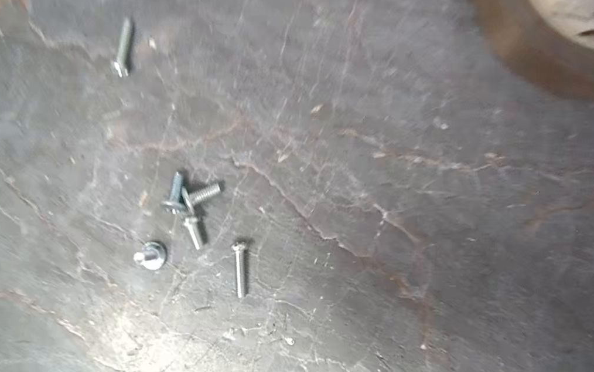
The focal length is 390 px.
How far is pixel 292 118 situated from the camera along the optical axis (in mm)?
177

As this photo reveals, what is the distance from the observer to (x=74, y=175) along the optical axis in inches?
7.07

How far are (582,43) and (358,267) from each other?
0.372 feet

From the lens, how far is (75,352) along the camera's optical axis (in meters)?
0.170

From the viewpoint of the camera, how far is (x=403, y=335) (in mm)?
164

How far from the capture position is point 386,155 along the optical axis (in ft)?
0.568

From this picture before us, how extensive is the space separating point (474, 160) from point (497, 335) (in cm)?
6.9

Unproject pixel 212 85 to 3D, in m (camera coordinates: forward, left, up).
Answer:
(0.181, 0.038, 0.041)

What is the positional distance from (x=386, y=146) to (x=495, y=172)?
46mm

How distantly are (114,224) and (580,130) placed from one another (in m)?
0.203

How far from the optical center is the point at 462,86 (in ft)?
0.574

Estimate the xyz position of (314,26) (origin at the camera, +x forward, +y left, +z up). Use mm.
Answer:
(181, -7, 63)

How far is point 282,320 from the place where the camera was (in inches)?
6.58

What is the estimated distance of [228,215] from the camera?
17.4 centimetres

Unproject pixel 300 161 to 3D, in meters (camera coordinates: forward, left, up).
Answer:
(0.175, -0.001, 0.009)

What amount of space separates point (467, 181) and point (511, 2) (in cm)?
6.4

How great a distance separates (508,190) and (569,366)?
0.235ft

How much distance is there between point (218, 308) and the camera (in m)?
0.169
